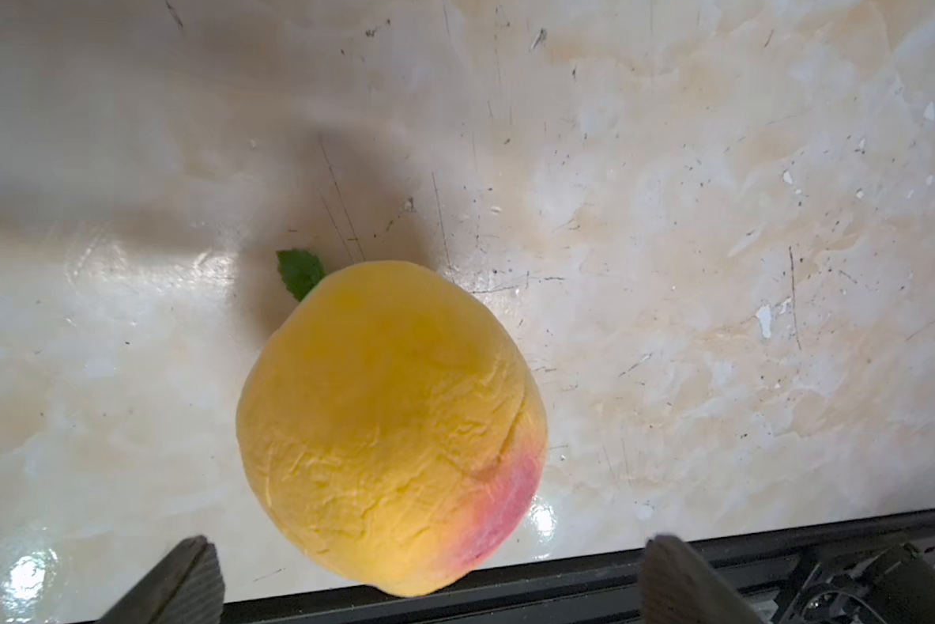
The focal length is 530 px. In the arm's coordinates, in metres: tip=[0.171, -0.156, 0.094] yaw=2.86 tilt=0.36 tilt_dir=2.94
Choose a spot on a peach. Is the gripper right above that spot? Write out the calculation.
Peach: pixel (390, 428)
Going straight down, the gripper lands at: (401, 520)
Offset right in the picture ≈ 0.000 m
Offset up in the picture ≈ 0.015 m
Picture right, in the arm's axes = (cos(yaw), sin(yaw)) = (cos(2.86), sin(2.86)) = (-0.961, 0.278)
Picture up, in the arm's axes = (-sin(yaw), cos(yaw)) = (-0.278, -0.961)
Move = offset right × picture right + offset up × picture up = 0.000 × (-0.961, 0.278) + 0.015 × (-0.278, -0.961) = (-0.004, -0.014) m
Goal = tip + move = (0.171, -0.156) + (-0.004, -0.014) = (0.167, -0.170) m
Distance to move = √((-0.004)² + (-0.014)²) = 0.015 m
Lined up (within 0.02 m)? 0.015 < 0.02, so yes
